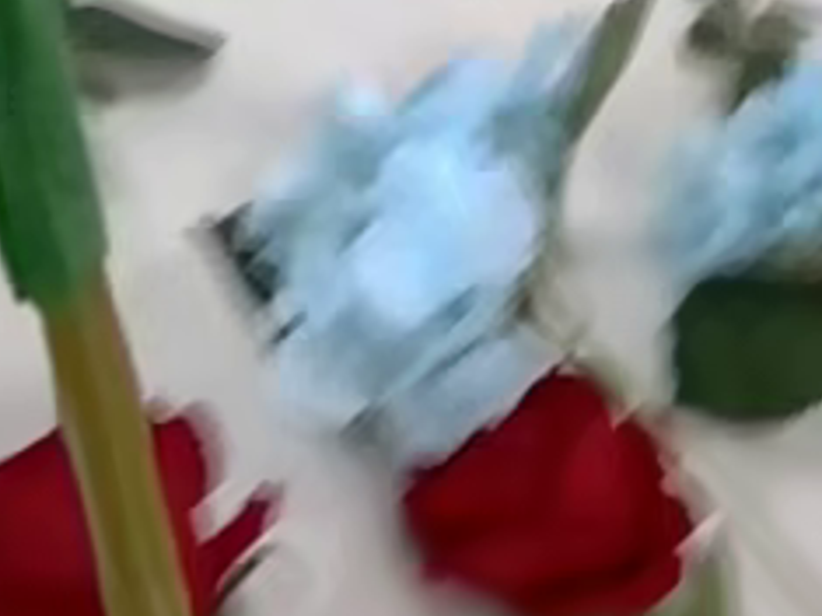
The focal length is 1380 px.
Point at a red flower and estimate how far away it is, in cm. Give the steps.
Pixel: (561, 512)
Endpoints: (470, 586), (659, 448)
Size in pixels = √((659 - 470)² + (586 - 448)²) = 234 px
Real size ≈ 7.0 cm
Distance = focal length · real size / size in pixels = 1380 · 7.0 / 234 = 41.3 cm
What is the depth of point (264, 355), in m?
0.453
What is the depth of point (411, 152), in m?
0.426
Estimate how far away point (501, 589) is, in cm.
39.3
